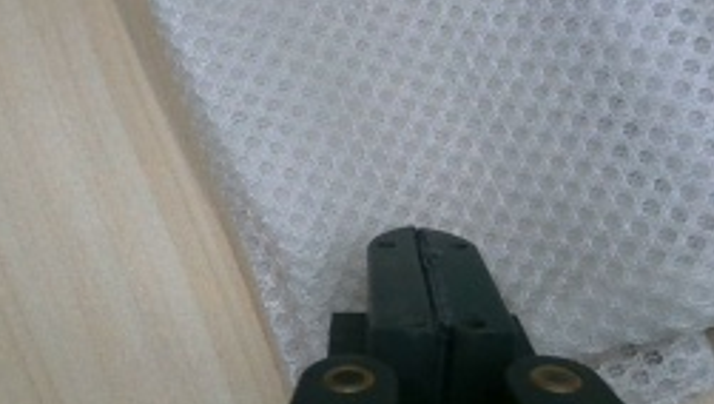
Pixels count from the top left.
sensor-to-spot at [100, 300] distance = 5 in.
range to the spot at [553, 183] = 4 in.
estimated depth of the spot at [558, 371] = 3 in.
estimated depth of the spot at [422, 394] = 3 in.
the spot at [86, 317] distance from lens = 4 in.
the spot at [561, 140] z distance from camera = 4 in.
the spot at [396, 166] depth (from camera) = 4 in.
